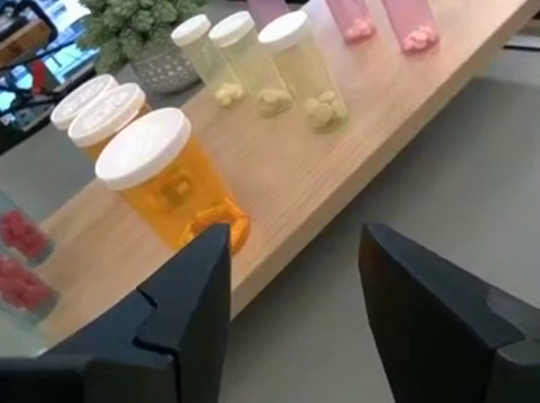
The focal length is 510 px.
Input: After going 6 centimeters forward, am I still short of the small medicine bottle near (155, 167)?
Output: Yep.
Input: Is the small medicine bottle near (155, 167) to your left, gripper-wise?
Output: Yep.
